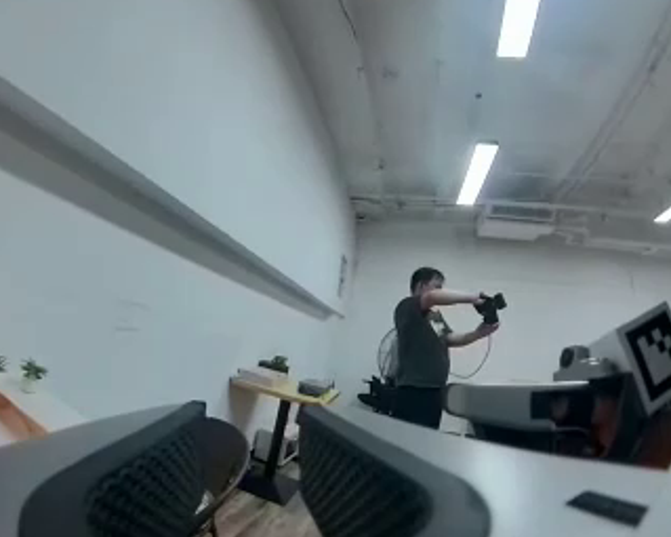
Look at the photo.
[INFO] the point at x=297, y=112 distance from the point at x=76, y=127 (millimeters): 1881
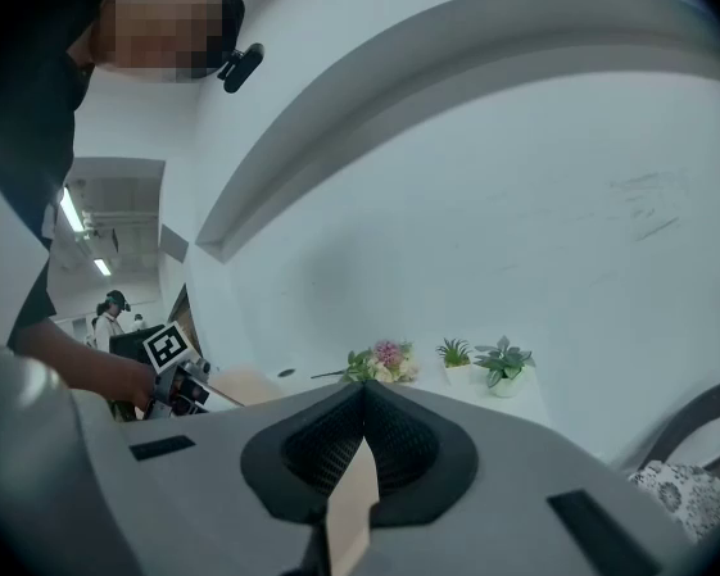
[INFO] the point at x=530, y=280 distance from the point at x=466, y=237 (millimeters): 151
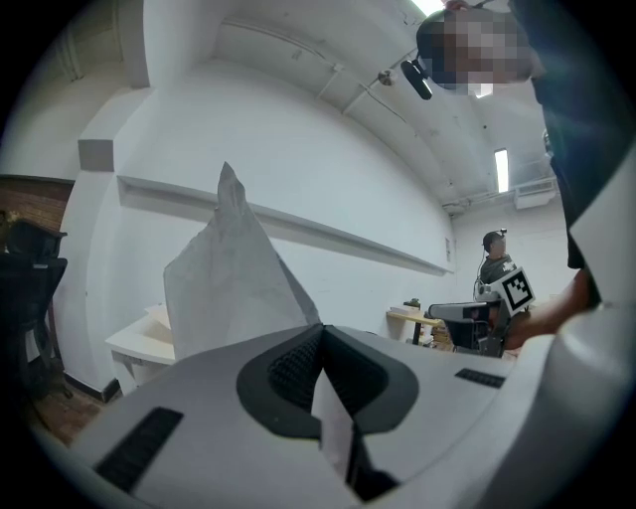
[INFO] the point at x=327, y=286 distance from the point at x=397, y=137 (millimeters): 2337
